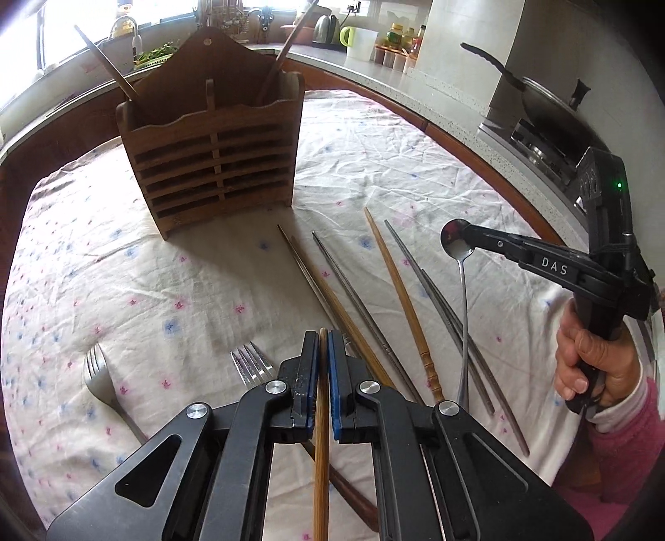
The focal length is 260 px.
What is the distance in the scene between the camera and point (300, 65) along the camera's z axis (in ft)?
2.52

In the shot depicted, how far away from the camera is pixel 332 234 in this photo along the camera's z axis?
248 mm

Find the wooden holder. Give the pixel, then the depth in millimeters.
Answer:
[211, 162], 185 millimeters

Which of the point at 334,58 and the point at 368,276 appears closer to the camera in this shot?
the point at 368,276

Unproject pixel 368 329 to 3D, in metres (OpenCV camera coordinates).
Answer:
(0.039, 0.044, 0.198)

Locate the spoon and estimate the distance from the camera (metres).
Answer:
(456, 249), 0.211 metres

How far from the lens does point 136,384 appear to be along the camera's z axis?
0.463 feet

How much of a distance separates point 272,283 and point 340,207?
0.397 ft

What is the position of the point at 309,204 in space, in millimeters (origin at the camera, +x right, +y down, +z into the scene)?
(-11, -74, 271)

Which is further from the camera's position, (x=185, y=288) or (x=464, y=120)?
(x=464, y=120)

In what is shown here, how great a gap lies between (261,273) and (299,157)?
19.4 cm

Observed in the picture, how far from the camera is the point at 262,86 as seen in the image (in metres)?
0.19

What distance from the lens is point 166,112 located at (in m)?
0.16

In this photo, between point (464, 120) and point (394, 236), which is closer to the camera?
point (394, 236)

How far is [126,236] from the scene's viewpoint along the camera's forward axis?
214 mm

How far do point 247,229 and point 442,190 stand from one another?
27.8cm

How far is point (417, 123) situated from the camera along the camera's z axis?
0.50 metres

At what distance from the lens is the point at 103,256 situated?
19.5 cm

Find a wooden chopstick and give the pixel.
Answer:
(320, 449)

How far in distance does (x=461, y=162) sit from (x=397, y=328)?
43.2cm
